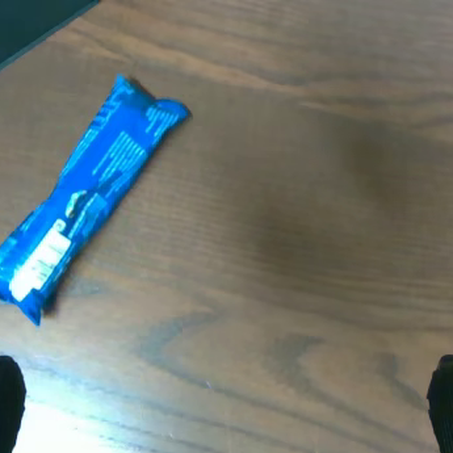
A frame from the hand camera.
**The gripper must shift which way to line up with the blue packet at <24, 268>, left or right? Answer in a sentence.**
With respect to the fingers, the blue packet at <24, 268> is located on the left.

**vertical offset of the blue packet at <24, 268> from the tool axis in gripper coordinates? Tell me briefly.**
Move the gripper 5.5 cm down.

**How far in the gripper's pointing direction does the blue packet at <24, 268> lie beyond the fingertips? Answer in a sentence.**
The axial distance from the jaws to the blue packet at <24, 268> is 15.5 cm.

